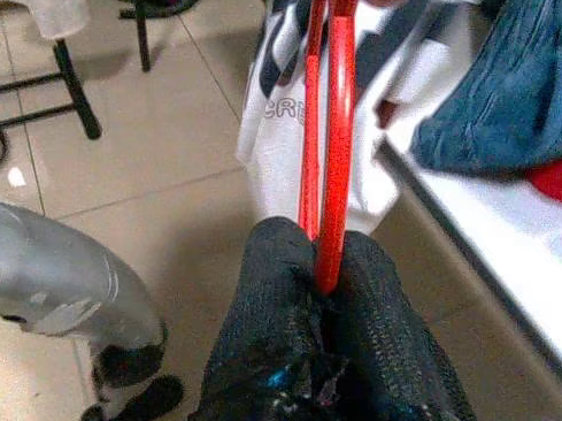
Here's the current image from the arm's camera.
Does pixel 444,119 lie farther from the camera than pixel 290,275?
=> Yes
What depth would a depth sensor at the camera report for pixel 154,337 (cm)? Tell me briefly.
=> 67.7 cm or so.
Which one's nearer, pixel 86,260 or pixel 41,370? Tell me briefly.
=> pixel 86,260
need distance pixel 290,275 to pixel 332,293
Give it in cm. Answer in a sentence.
=> The distance is about 0.8 cm.
